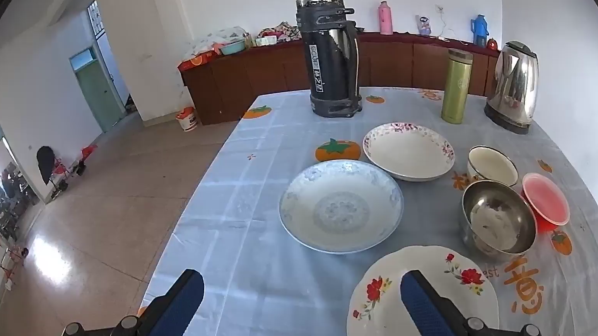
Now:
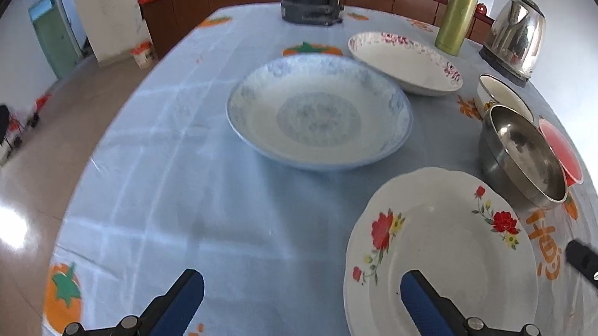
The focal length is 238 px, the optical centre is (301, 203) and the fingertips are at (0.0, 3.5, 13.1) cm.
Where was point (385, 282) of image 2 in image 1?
[377, 320]
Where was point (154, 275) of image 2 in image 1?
[235, 317]
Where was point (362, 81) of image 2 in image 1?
[372, 180]
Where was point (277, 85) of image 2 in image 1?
[312, 188]
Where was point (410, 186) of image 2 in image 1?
[395, 261]
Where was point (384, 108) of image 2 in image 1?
[386, 201]
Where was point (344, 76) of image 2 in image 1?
[359, 176]
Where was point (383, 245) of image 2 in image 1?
[375, 297]
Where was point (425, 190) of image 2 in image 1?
[406, 262]
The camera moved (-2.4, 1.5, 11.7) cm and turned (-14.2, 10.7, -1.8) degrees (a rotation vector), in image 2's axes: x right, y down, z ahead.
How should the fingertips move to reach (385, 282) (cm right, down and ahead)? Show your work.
Match in image 1: (377, 320)
Lens distortion: too large to triangulate
Estimated depth ≈ 15.3 cm
Right of the camera ≈ 5.9 cm
Down from the camera ≈ 5.6 cm
Offset = (right, down, depth) - fingertips = (5.9, 5.6, 15.3) - (0.0, 3.5, 13.1) = (5.9, 2.1, 2.2) cm
Would closing now pinch that exact spot? no
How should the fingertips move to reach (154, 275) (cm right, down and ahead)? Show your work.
Match in image 1: (235, 317)
Lens distortion: too large to triangulate
Estimated depth ≈ 15.5 cm
Right of the camera ≈ -11.5 cm
Down from the camera ≈ 5.7 cm
Offset = (right, down, depth) - fingertips = (-11.5, 5.7, 15.5) - (0.0, 3.5, 13.1) = (-11.5, 2.2, 2.4) cm
Would closing now pinch that exact spot? no
